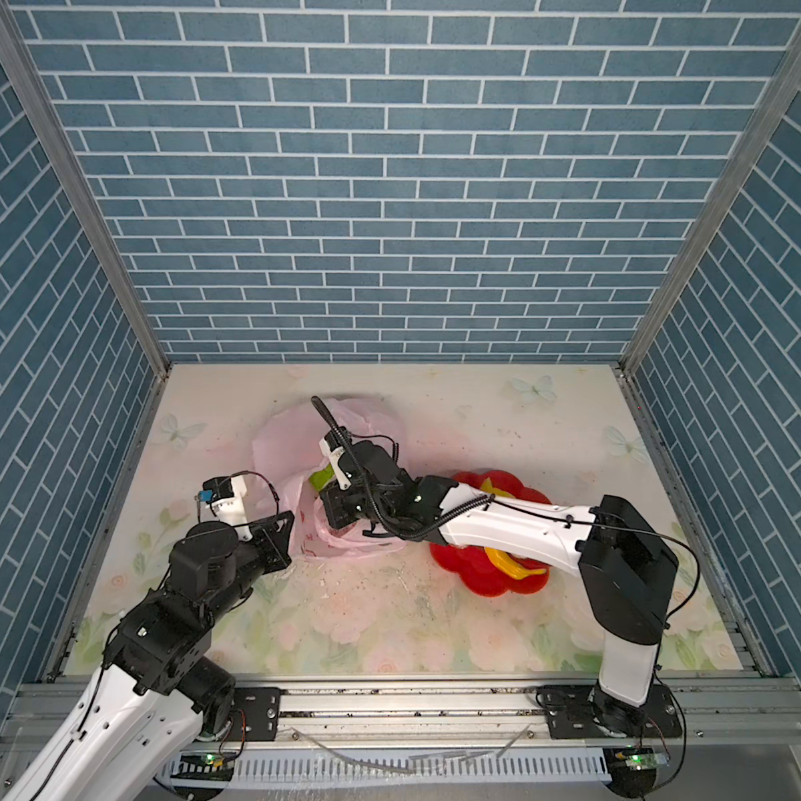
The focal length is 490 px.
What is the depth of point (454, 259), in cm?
104.2
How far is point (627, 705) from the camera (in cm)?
63.7
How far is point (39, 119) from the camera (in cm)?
80.6
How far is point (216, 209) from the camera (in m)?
0.954
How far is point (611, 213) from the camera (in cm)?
96.9
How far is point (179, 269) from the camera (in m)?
1.058
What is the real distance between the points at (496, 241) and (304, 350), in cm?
53.2
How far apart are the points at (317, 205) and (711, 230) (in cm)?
77.5
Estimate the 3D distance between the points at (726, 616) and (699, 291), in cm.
62.9
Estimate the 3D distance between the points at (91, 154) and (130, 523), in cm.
68.6
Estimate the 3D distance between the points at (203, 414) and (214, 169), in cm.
51.9
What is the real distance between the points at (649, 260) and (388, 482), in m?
0.809
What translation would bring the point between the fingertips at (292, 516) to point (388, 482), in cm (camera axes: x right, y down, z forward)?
14.2, -6.4, -9.2
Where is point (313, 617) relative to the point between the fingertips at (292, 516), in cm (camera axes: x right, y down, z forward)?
1.7, 19.8, 10.7
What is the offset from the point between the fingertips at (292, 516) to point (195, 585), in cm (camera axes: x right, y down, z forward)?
-6.4, 2.3, -22.5
